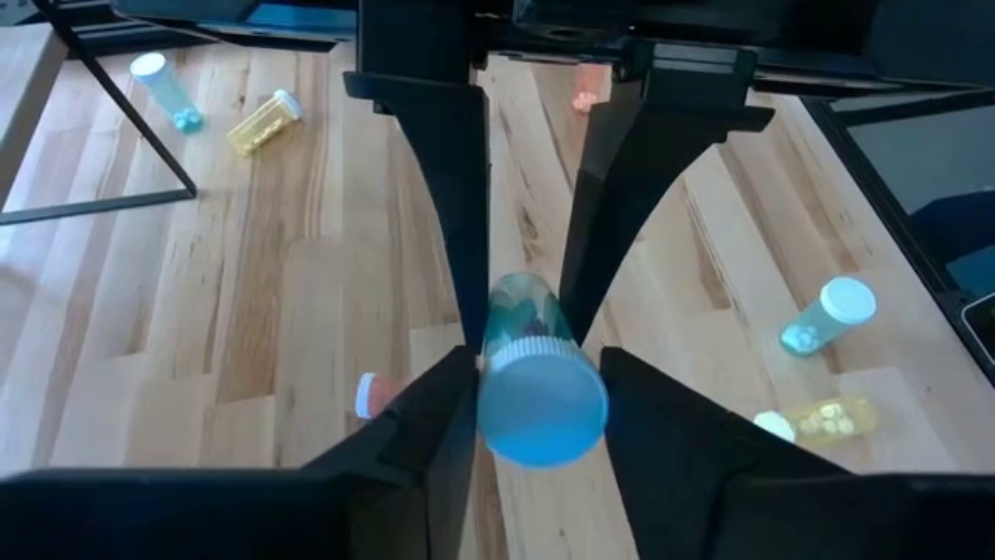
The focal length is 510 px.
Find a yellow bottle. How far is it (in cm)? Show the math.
Location: (277, 114)
Endpoints: (237, 149), (295, 99)
Size in pixels = √((295 − 237)² + (149 − 99)²) = 77 px
True size ≈ 6.4 cm
Depth = focal length × true size ÷ size in pixels = 510 × 6.4 ÷ 77 = 42.4 cm
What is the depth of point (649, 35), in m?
0.108
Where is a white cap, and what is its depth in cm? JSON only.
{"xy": [848, 301], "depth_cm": 27.6}
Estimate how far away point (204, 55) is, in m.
0.488
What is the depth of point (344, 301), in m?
0.350
